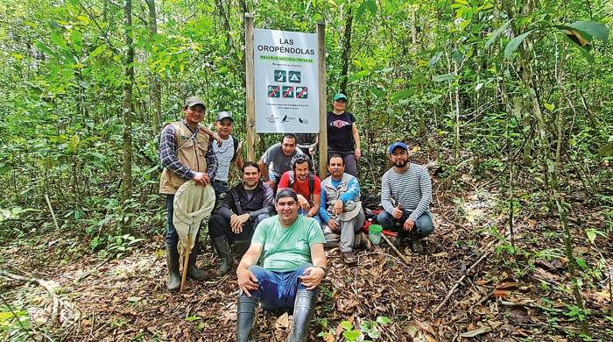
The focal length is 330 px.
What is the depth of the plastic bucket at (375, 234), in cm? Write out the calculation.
Opposite edges: (375, 224), (375, 245)
Physical size ≈ 29.3 cm
Size in pixels = 245 − 224 = 21 px
Depth = focal length × physical size ÷ size in pixels = 330 × 29.3 ÷ 21 = 460.4 cm
